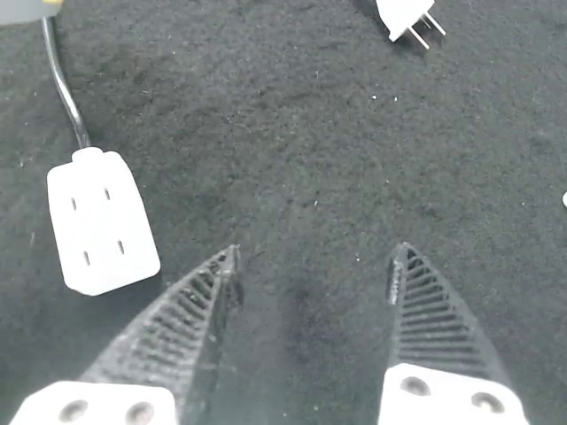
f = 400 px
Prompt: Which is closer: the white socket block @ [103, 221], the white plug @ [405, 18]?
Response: The white socket block.

